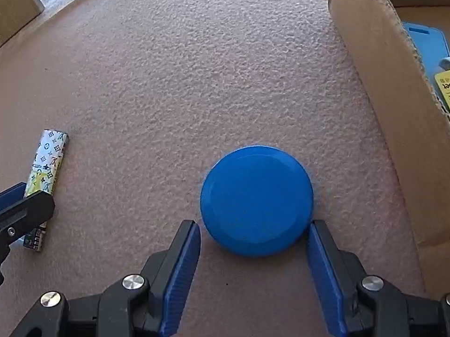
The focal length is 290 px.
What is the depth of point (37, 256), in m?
0.143
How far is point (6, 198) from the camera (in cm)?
13.6
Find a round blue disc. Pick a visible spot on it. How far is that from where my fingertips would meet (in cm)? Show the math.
Where the fingertips would meet: at (254, 232), depth ≈ 12.9 cm
Round blue disc: at (256, 195), depth ≈ 11.7 cm
Forward = object depth - fingertip depth = 11.7 - 12.9 = -1.2 cm
Right of the fingertips ≈ 0.1 cm
Down from the fingertips ≈ -1.9 cm
Straight-line distance = sqrt(forward^2 + right^2 + down^2) = sqrt((-1.2)^2 + 0.1^2 + (-1.9)^2) = 2.2 cm
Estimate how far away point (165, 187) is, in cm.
14.6
